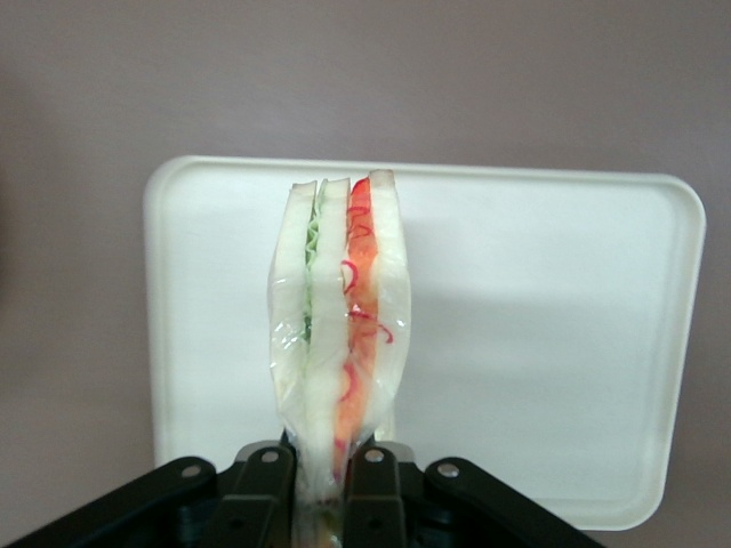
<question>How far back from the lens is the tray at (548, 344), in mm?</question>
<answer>321 mm</answer>
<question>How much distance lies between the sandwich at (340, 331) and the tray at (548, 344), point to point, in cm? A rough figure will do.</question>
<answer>23 cm</answer>
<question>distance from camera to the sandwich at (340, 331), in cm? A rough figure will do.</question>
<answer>15 cm</answer>
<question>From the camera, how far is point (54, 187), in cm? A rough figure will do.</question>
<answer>31 cm</answer>
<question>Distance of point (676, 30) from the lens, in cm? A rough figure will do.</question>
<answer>29 cm</answer>
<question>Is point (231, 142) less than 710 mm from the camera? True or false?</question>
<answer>True</answer>
